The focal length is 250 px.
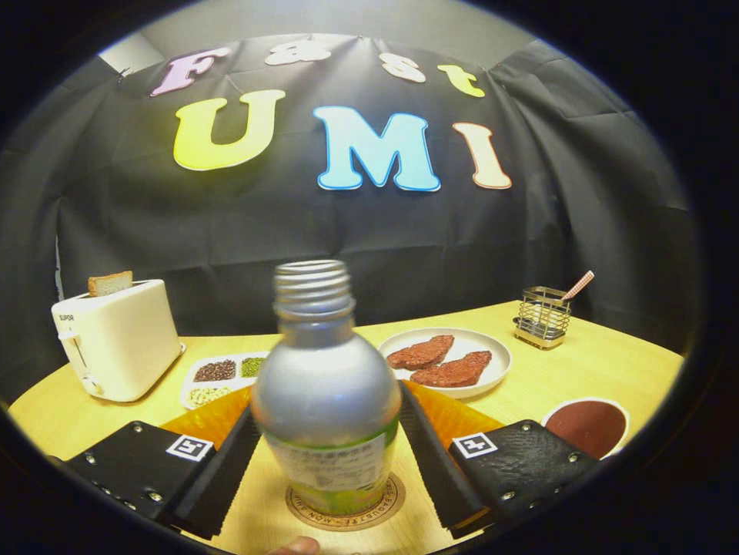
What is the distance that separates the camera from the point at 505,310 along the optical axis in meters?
0.614

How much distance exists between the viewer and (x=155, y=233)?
0.423 m

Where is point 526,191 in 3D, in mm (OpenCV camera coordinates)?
(609, -370, 766)

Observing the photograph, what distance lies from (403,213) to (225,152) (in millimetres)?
470

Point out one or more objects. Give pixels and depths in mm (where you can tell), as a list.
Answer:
- bottle (326,393): 84 mm
- orange mat (449,416): 100 mm
- round coaster (346,521)
- toaster (116,339)
- tabletop (603,362)

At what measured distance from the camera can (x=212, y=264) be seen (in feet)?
1.572

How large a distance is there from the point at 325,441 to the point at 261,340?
0.428 m

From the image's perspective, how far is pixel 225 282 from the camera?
0.492 m

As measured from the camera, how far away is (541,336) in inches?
14.62

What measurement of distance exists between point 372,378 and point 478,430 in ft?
0.189

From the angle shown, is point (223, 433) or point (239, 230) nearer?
point (223, 433)

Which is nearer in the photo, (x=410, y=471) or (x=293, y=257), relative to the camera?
(x=410, y=471)

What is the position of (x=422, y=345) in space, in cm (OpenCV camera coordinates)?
(8.7, 12.3, 38.4)

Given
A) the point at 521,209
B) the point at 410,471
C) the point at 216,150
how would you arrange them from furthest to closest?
the point at 521,209 > the point at 216,150 > the point at 410,471

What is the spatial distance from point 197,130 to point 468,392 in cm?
81.0

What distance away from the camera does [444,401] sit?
116 mm

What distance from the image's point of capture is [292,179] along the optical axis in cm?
51.5

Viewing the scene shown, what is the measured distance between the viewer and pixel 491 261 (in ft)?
2.349
